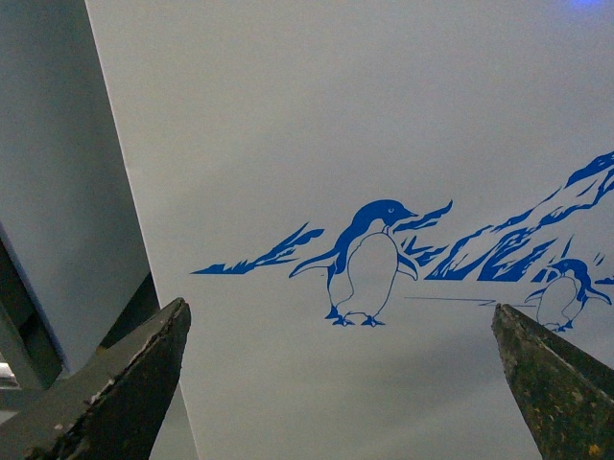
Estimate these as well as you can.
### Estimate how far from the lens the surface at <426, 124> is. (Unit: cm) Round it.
24

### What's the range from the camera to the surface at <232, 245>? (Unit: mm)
291

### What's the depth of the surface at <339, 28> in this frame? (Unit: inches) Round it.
8

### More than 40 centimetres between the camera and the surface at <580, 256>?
no

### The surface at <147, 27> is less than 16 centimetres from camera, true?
no

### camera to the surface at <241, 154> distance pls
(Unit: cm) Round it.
25

